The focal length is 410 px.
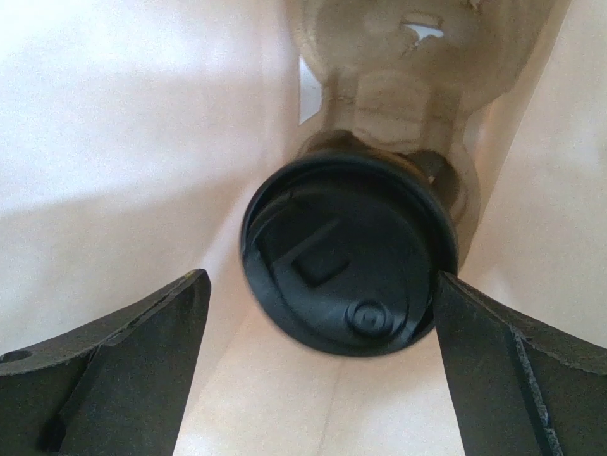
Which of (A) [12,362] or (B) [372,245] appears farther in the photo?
(B) [372,245]

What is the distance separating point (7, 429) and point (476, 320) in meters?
0.10

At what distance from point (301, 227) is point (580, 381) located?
0.11 meters

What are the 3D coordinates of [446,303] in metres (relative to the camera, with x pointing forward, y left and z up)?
(0.132, -0.047, -0.025)

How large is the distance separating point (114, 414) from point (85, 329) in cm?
2.2

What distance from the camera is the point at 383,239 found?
0.499 feet

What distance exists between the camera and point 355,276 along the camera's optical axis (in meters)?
0.16

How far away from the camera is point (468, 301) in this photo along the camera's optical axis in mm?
113

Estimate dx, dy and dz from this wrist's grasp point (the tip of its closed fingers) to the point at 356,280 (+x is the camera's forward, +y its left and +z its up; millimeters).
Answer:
(9, -14, 0)

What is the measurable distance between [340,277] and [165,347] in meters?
0.07

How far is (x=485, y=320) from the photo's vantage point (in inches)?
3.95

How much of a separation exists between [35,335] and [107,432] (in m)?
0.23

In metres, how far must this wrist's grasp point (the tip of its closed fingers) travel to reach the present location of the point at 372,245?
0.02

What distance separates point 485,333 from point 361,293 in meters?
0.06

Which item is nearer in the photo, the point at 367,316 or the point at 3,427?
the point at 3,427

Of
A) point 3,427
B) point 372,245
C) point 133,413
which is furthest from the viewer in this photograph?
point 372,245

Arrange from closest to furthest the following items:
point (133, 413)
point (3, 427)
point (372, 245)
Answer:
point (3, 427) → point (133, 413) → point (372, 245)

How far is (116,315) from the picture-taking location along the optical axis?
0.10m

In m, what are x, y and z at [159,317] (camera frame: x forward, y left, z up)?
(0.106, 0.037, -0.023)

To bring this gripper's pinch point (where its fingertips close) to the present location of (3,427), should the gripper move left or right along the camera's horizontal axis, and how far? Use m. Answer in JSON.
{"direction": "left", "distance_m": 0.047}

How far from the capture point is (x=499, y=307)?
0.349 ft

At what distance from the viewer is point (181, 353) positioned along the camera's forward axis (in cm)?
12.3

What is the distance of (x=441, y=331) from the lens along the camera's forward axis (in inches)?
5.44

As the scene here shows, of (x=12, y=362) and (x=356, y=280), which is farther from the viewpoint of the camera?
(x=356, y=280)

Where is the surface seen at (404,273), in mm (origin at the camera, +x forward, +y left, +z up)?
(153, -38, -17)

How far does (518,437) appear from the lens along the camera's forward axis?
3.26 inches
